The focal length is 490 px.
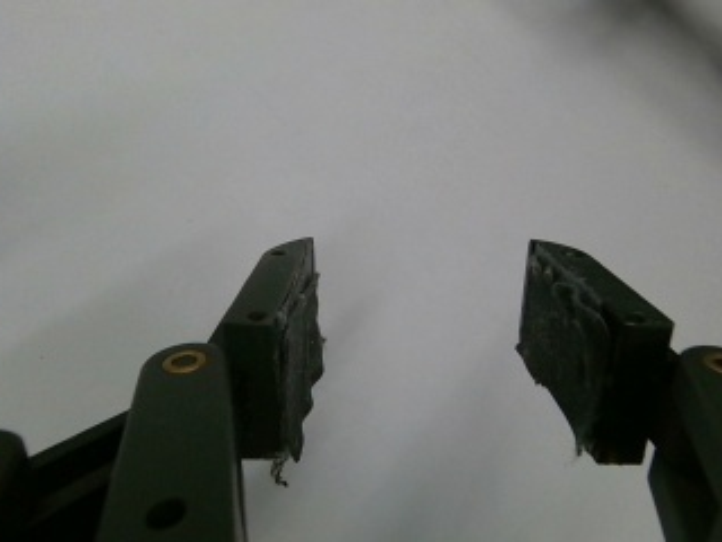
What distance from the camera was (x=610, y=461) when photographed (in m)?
0.08

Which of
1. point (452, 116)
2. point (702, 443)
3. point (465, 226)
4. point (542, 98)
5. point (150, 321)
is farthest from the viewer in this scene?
point (542, 98)

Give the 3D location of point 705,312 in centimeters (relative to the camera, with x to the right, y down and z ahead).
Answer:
(14.5, 1.8, 20.2)

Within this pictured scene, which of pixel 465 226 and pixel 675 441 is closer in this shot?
pixel 675 441

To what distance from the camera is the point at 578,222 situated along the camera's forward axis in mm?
203

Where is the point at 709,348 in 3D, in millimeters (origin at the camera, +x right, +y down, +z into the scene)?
(53, 12, 72)

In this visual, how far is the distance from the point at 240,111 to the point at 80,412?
110 mm

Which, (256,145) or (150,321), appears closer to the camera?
(150,321)

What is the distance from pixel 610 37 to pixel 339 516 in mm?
291

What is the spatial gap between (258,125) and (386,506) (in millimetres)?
131

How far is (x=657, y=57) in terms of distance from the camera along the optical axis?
0.28 meters

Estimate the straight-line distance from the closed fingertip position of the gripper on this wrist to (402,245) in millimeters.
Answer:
61

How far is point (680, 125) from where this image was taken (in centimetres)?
25.9

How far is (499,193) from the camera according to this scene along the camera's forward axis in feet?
0.64

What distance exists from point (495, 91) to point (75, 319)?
0.630ft

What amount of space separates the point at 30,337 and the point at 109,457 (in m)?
0.07

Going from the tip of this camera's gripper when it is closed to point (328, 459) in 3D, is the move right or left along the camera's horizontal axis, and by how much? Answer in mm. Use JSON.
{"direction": "left", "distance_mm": 21}

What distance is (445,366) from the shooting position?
15.5 cm

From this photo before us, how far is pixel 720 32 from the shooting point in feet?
1.06

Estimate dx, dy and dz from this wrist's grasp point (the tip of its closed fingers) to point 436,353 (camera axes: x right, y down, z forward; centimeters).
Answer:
(1.2, 2.4, 4.5)

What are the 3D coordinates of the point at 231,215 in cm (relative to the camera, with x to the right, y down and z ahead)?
(-4.1, -1.8, 15.7)

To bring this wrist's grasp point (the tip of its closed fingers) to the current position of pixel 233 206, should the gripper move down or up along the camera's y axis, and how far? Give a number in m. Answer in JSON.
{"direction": "up", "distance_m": 0.023}

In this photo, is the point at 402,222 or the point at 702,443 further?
the point at 402,222

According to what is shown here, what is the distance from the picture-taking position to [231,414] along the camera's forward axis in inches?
2.44

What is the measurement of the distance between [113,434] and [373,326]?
0.09m

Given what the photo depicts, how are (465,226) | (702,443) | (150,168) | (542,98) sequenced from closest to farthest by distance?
1. (702,443)
2. (150,168)
3. (465,226)
4. (542,98)

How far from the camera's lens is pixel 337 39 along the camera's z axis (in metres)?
0.21
